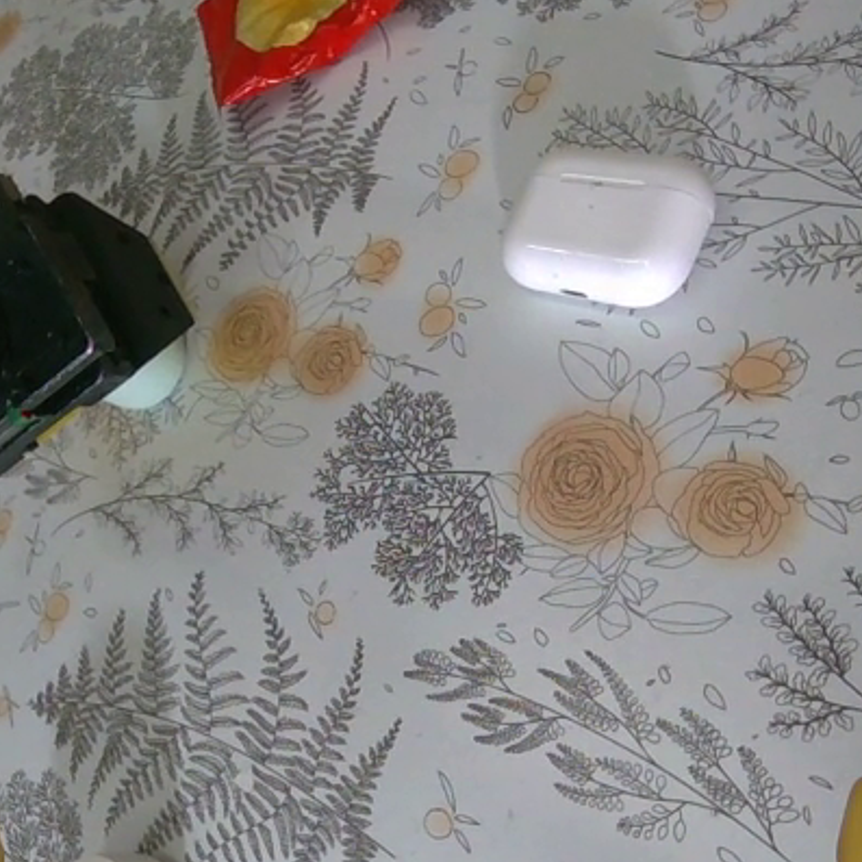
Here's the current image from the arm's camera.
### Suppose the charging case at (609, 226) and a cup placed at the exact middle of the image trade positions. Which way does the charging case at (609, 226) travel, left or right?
Left

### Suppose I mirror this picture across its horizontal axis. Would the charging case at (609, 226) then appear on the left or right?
Right

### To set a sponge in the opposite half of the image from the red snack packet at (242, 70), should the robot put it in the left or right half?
Right

